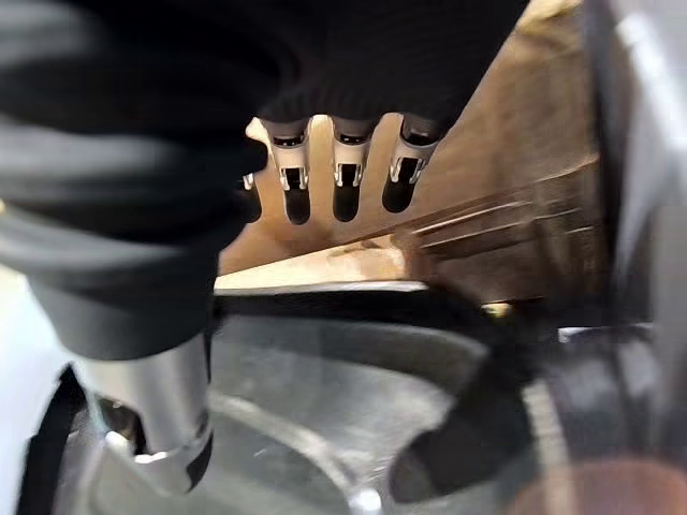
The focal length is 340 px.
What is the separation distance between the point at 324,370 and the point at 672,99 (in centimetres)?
13.7

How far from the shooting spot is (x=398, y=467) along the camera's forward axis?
112 mm

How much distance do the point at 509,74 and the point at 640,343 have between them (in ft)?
0.330

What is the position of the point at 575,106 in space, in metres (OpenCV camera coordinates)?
(0.091, -0.061, 0.124)

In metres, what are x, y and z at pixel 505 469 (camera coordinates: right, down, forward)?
(0.053, 0.058, 0.100)

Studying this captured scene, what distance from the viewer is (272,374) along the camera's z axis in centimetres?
15.2

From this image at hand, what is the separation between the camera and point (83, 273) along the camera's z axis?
48 mm

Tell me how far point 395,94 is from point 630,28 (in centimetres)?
8.6

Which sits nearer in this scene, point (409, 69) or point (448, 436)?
point (409, 69)

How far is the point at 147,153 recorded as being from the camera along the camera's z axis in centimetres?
4.5

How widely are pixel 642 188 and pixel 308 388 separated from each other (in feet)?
0.427

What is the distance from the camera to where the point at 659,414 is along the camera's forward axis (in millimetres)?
90

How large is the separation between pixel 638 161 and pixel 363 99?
0.087m

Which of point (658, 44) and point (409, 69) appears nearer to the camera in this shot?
point (409, 69)

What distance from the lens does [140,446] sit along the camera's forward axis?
2.67 inches

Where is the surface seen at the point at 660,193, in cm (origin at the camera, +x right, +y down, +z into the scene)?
(8.9, -2.1, 8.9)

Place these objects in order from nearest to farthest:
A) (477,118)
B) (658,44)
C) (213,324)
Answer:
(658,44) < (477,118) < (213,324)

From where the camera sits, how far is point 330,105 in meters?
0.078

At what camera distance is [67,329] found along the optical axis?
2.12 inches

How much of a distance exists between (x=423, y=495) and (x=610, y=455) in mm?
53

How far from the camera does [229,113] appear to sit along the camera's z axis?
52 mm

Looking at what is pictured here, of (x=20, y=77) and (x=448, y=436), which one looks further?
(x=448, y=436)

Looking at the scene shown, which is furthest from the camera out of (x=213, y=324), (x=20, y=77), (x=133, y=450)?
(x=213, y=324)
